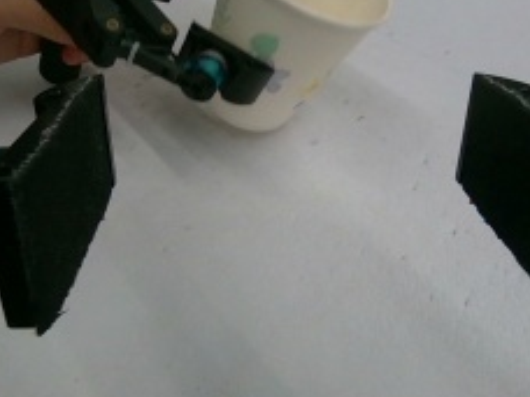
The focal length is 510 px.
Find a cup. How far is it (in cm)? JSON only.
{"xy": [312, 15], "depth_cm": 20.0}
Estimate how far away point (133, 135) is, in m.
0.27
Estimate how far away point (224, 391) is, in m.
0.18
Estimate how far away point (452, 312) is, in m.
0.20
